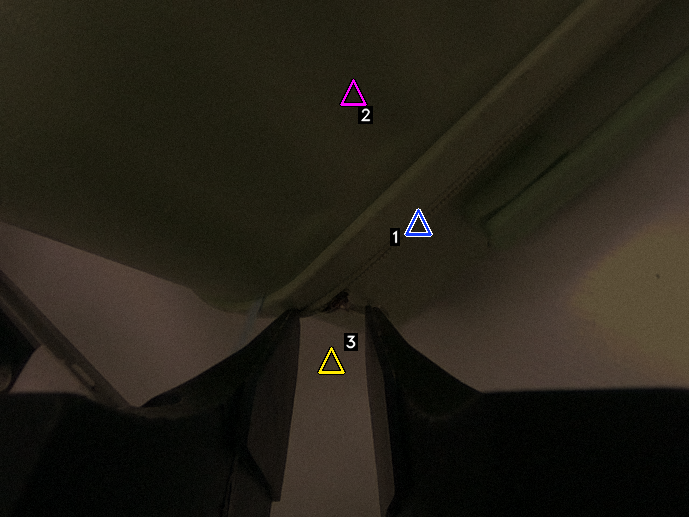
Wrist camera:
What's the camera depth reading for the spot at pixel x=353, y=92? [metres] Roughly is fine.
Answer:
0.10 metres.
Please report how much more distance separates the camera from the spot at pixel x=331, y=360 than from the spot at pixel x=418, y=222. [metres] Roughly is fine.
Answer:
0.14 metres.
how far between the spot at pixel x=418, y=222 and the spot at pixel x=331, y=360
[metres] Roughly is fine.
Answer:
0.16 metres.
